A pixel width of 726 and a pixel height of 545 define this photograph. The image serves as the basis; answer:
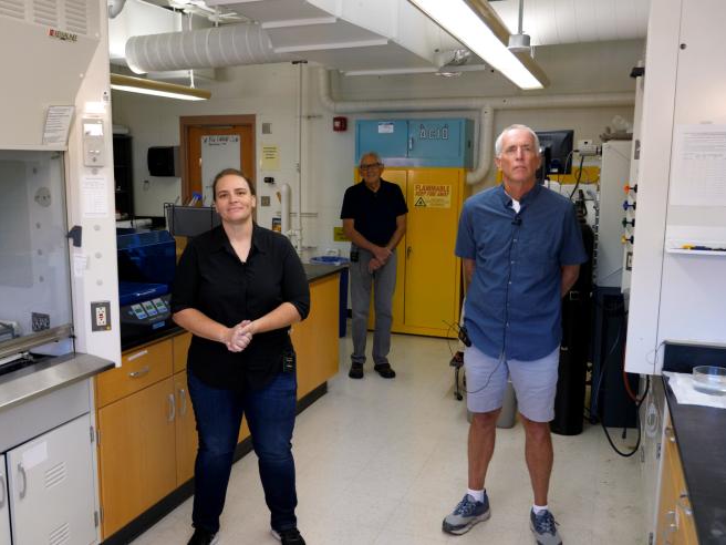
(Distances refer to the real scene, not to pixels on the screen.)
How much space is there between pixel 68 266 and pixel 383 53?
2.66 metres

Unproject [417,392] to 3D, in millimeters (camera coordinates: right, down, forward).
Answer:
(356, 787, 4475)

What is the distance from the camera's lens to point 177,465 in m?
2.80

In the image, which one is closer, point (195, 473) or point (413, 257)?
point (195, 473)

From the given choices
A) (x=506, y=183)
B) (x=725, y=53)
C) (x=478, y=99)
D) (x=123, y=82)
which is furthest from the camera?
(x=478, y=99)

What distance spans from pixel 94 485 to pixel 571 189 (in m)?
3.23

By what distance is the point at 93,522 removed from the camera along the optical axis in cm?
234

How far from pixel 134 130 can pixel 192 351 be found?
5.31 meters

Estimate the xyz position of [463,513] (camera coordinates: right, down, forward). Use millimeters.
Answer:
(402, 972, 2768)

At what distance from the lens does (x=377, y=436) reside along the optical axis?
147 inches

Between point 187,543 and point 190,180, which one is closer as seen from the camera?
point 187,543

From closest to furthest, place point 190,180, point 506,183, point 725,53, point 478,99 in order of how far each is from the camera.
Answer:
point 725,53
point 506,183
point 478,99
point 190,180

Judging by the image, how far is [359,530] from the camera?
9.05 ft

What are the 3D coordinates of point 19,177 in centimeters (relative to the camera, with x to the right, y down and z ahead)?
(-118, -33, 226)

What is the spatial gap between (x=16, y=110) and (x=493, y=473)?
2.57 m

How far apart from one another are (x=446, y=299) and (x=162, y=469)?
3523mm

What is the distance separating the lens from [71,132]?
208cm

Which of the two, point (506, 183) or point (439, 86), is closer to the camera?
point (506, 183)

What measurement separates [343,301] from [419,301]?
0.66 m

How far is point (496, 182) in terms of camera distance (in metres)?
5.78

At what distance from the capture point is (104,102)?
2.15 m

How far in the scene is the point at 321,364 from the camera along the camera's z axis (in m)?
4.18

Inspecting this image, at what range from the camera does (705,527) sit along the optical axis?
135 cm
